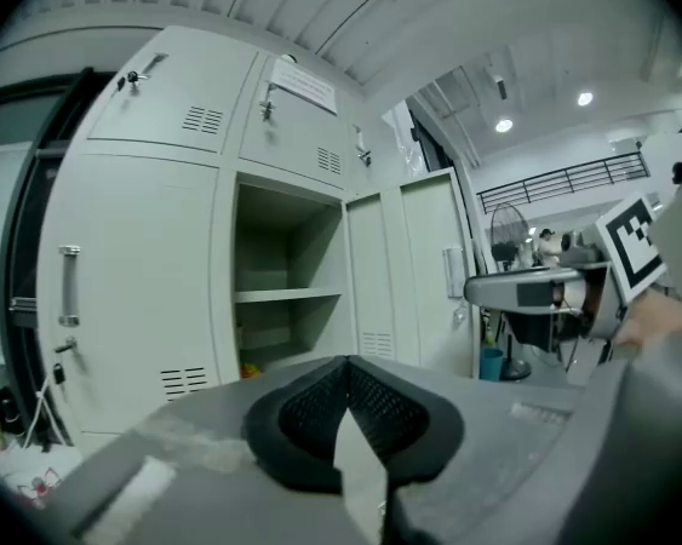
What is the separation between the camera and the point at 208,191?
0.779 feet

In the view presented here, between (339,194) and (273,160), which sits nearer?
(273,160)

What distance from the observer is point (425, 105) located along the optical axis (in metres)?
2.861

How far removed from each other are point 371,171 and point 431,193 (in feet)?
0.852

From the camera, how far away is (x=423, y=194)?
0.327 m

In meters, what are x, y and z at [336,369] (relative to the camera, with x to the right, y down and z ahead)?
(-0.003, 0.054, 0.095)

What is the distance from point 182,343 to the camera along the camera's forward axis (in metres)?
0.200

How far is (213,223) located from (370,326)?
0.358m

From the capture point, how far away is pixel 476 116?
2931 millimetres

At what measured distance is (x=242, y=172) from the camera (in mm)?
274

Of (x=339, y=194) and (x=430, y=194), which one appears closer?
(x=430, y=194)

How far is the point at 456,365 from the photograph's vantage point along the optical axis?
0.284 meters

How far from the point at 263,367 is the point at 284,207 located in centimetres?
46.1

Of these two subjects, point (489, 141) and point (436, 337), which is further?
point (489, 141)

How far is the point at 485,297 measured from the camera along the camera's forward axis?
0.429 ft

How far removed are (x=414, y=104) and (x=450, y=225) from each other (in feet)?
14.167

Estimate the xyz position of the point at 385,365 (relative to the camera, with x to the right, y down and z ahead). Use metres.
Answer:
(0.025, 0.053, 0.097)
